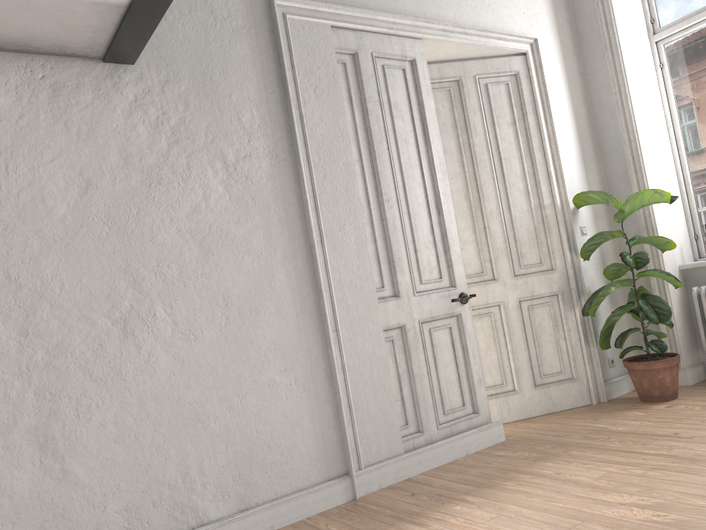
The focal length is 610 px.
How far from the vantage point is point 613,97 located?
16.6 feet

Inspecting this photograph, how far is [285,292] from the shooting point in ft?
11.1

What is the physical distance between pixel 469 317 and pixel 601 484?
4.70 feet

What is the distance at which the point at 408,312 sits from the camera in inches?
152

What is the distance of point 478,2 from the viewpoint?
4.64 meters

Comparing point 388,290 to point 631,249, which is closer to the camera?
point 388,290

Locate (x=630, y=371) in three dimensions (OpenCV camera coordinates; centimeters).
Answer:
(206, 75, 455)

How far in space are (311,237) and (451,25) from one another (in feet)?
6.67

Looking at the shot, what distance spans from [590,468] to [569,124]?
2938mm

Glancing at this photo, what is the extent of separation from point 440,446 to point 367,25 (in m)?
2.73

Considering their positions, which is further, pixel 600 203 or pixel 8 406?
pixel 600 203

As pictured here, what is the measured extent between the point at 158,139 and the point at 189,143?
161 millimetres

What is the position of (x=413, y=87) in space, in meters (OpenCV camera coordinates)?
(0.41, -1.26, 4.20)

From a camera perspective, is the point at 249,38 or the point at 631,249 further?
the point at 631,249

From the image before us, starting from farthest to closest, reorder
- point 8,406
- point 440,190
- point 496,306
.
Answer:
point 496,306
point 440,190
point 8,406

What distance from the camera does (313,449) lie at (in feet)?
11.0

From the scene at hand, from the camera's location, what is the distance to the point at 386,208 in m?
3.89

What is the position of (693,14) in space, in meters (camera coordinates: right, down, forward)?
(2.76, -2.07, 4.96)

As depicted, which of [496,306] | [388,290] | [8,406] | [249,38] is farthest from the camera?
[496,306]

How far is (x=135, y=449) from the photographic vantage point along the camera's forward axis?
2.84 metres

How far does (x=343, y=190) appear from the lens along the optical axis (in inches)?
146

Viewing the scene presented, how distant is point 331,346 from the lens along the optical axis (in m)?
3.45

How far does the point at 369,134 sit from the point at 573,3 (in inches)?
105
